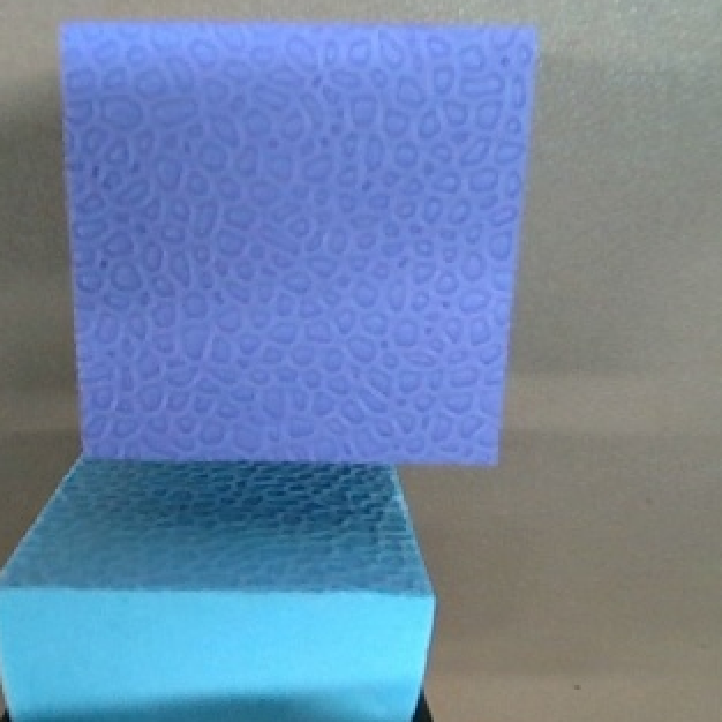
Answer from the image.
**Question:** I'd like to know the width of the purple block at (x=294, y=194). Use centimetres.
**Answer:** Around 5.9 centimetres.

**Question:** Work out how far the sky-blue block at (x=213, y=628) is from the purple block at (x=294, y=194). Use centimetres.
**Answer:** Around 5.9 centimetres.

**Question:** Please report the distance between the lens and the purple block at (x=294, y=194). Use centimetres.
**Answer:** Around 11.5 centimetres.

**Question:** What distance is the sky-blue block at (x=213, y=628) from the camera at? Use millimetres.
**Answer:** Around 121 millimetres.

